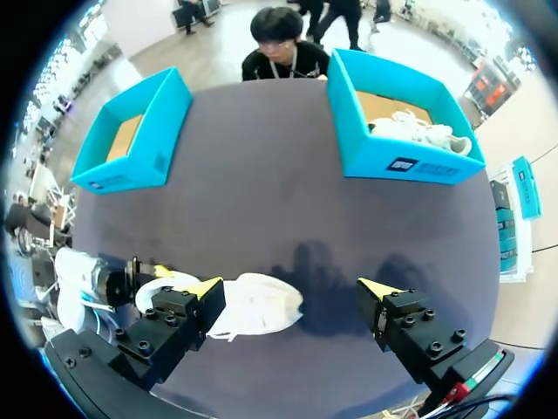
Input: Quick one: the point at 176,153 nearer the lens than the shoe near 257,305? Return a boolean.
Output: False
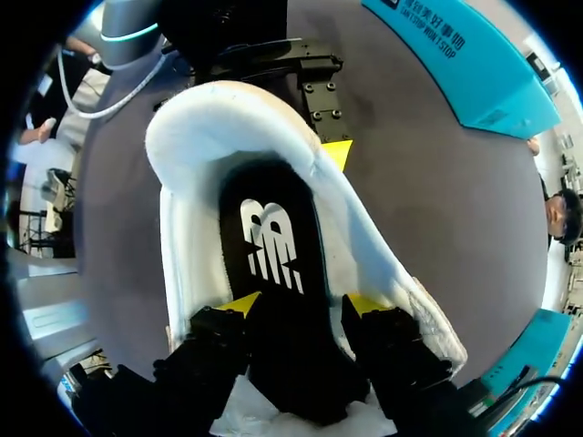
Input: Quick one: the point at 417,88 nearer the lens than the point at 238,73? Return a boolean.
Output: False
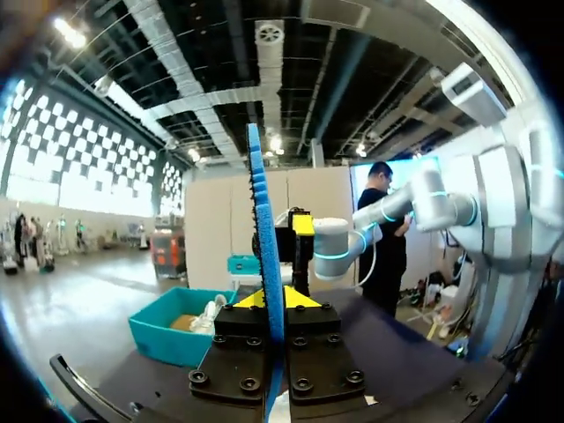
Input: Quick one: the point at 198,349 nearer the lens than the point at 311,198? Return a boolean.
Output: True
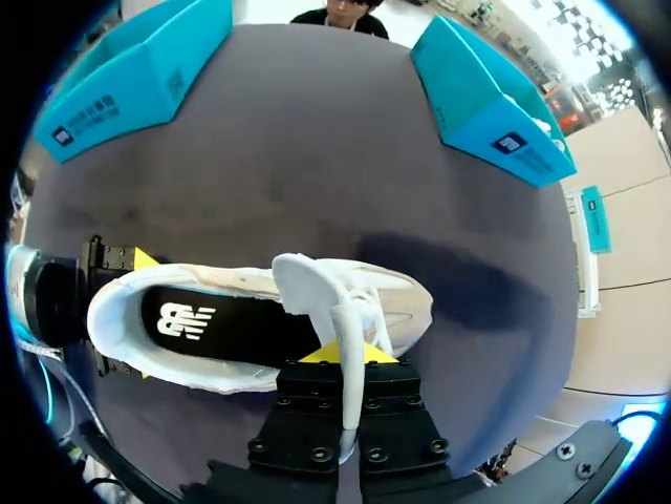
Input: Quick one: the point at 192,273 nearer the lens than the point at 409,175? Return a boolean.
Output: True
